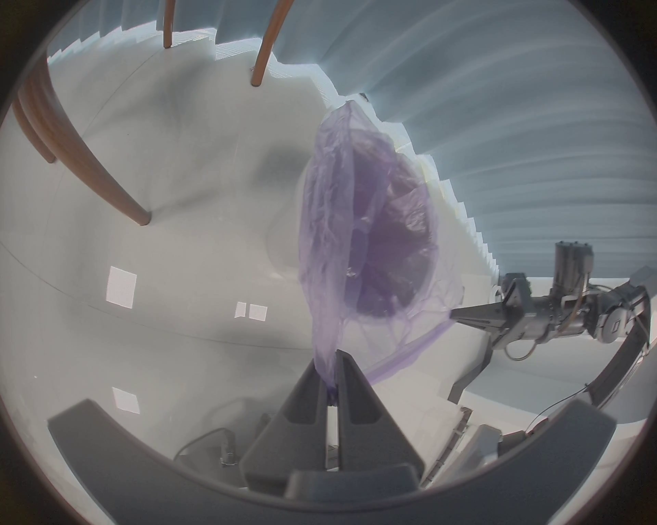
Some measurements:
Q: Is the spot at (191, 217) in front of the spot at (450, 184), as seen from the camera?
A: Yes
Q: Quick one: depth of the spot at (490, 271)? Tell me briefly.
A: 1319mm from the camera.
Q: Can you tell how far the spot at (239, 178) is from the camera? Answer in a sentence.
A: The depth is 326mm.
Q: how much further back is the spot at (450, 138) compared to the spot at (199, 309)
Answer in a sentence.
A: That's about 163mm.
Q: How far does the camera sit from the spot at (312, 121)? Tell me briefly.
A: Estimated at 414mm.
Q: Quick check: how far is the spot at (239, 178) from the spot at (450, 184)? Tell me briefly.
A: Best guess: 966mm.
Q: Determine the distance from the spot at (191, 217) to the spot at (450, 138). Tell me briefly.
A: Looks like 775mm.
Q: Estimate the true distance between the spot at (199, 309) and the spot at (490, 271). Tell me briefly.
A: About 2071mm.
